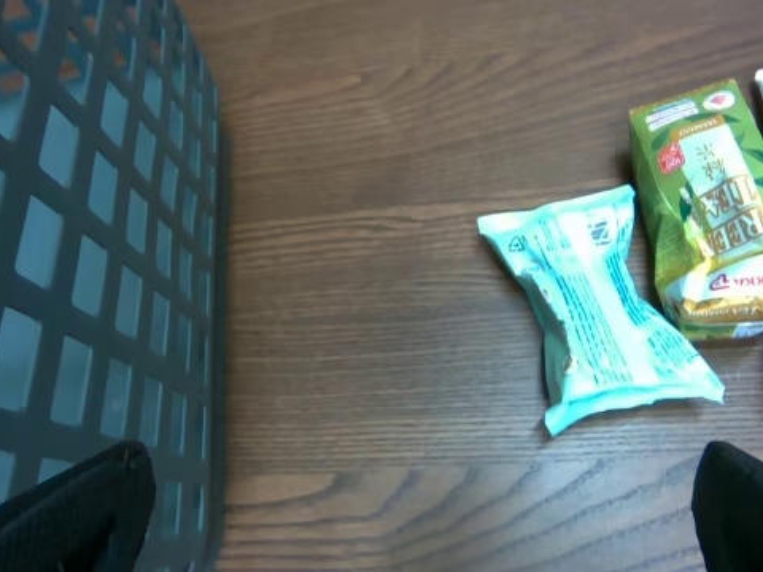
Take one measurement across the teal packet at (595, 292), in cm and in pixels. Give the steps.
Actual size ≈ 11.5 cm
Opposite edges: (564, 200), (634, 406)
Size in the image = √((634 − 564)² + (406 − 200)²) = 218 px
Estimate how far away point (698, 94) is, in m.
0.28
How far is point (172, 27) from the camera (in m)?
0.28
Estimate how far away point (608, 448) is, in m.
0.26
